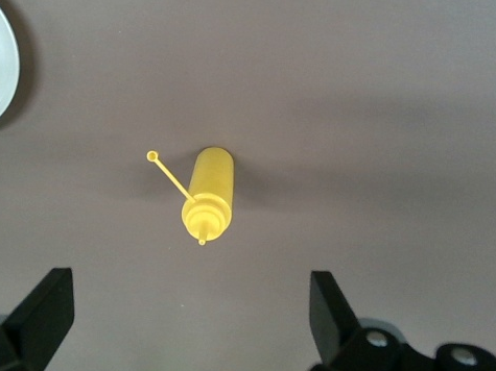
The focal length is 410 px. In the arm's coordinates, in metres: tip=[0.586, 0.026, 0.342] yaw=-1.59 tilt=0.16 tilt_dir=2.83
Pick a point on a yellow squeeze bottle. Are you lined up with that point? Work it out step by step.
Yellow squeeze bottle: pixel (206, 208)
Spot straight below the gripper: (222, 108)
Offset right in the picture ≈ -0.012 m
Offset up in the picture ≈ -0.066 m
Picture right, in the arm's axes = (cos(yaw), sin(yaw)) = (cos(-1.59), sin(-1.59)) = (-0.019, -1.000)
Picture up, in the arm's axes = (-sin(yaw), cos(yaw)) = (1.000, -0.019)
Move = offset right × picture right + offset up × picture up = -0.012 × (-0.019, -1.000) + (-0.066) × (1.000, -0.019) = (-0.066, 0.013) m
New position = tip + move = (0.586, 0.026) + (-0.066, 0.013) = (0.520, 0.039) m
Length of the move = √((-0.066)² + 0.013²) = 0.067 m
Lined up (within 0.02 m)? 0.067 ≥ 0.02, so no
